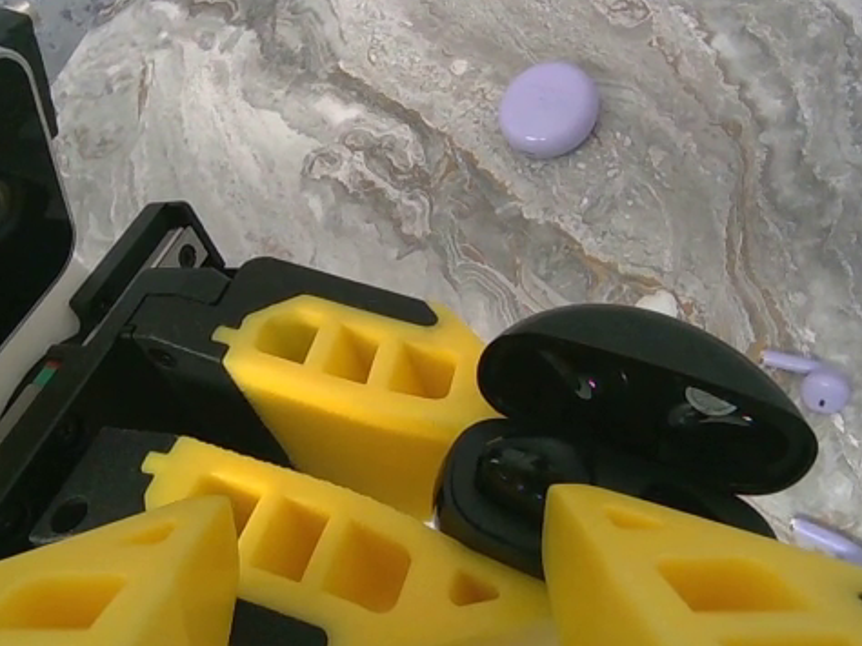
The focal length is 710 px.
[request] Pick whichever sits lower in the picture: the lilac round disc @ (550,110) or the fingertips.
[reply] the fingertips
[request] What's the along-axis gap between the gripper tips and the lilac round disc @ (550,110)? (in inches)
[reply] 10.8in
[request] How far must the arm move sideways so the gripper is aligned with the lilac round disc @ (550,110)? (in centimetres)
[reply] 8.3cm right
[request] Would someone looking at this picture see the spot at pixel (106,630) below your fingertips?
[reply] yes
